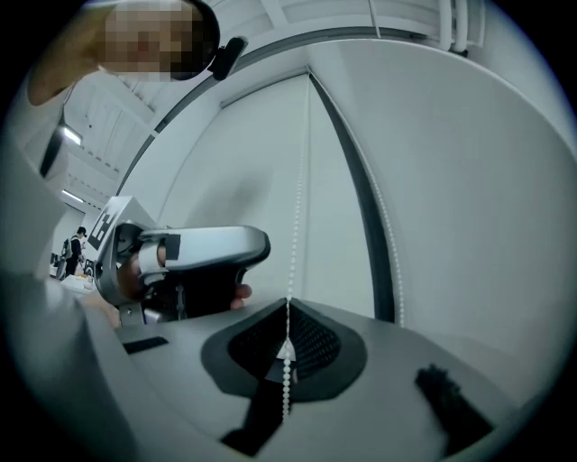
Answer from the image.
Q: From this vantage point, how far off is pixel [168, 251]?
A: Close to 7.6 centimetres.
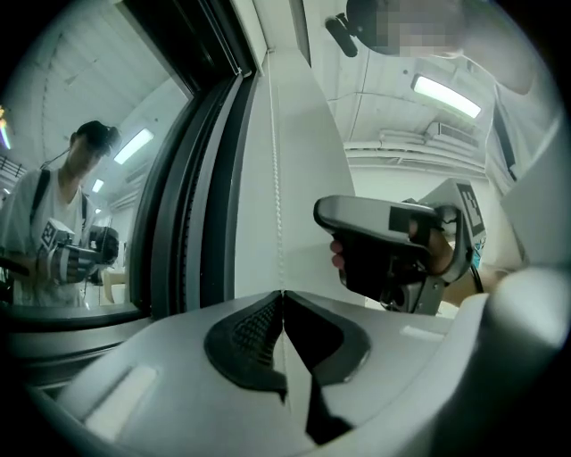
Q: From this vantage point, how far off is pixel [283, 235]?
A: Close to 23.3 centimetres.
